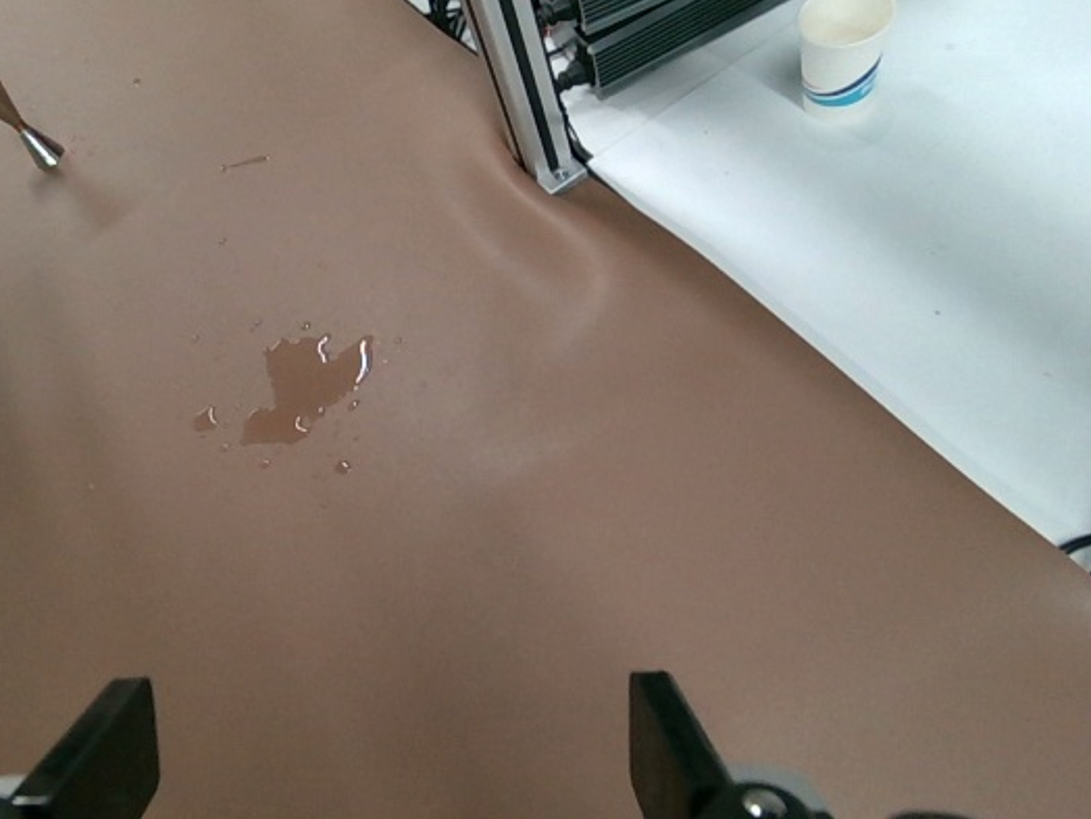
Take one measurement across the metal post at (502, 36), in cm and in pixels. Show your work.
True size ≈ 4.6 cm
Opposite edges: (477, 45), (536, 25)
Apparent size = √((536 - 477)² + (45 - 25)²) = 62 px
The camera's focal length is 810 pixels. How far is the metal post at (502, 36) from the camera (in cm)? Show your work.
Depth = focal length × true size / apparent size = 810 × 4.6 / 62 = 60.1 cm
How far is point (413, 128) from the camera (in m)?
0.81
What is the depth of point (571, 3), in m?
0.70
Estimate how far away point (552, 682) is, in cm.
50.9
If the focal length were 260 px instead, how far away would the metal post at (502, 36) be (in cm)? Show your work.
Depth = focal length × true size / apparent size = 260 × 4.6 / 62 = 19.3 cm
